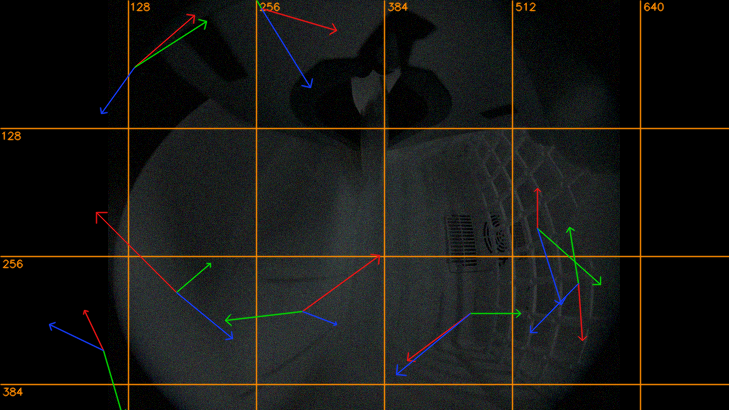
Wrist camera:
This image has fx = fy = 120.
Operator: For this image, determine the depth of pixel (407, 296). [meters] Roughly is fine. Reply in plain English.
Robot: 0.14 m from the camera.
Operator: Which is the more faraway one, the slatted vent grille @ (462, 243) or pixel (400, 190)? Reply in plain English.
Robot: Pixel (400, 190) is deeper.
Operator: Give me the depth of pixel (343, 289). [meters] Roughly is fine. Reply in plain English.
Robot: I'd say 0.13 m.
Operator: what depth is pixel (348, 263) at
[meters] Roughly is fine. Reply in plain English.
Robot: About 0.15 m.
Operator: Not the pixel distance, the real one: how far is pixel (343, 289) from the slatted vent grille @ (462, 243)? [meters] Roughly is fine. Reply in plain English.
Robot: approx 0.19 m
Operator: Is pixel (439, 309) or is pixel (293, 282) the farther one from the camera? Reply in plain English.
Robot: Looks like pixel (439, 309).
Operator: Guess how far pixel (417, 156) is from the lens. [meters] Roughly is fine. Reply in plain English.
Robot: Roughly 0.24 m from the viewpoint.
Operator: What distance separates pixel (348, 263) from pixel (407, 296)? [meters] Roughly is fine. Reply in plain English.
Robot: Estimated: 0.10 m.
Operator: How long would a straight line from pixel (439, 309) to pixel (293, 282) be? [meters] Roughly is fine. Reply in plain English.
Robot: Around 0.19 m, point to point.
